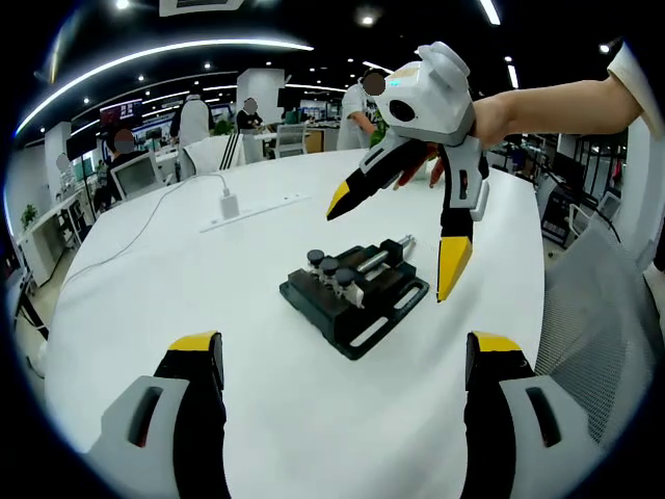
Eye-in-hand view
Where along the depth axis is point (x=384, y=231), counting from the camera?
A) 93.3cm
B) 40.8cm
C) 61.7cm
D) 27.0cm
B)
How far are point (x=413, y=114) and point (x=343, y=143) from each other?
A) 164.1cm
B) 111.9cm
A)
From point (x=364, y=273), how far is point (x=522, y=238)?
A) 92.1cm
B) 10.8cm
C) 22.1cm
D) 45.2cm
D)
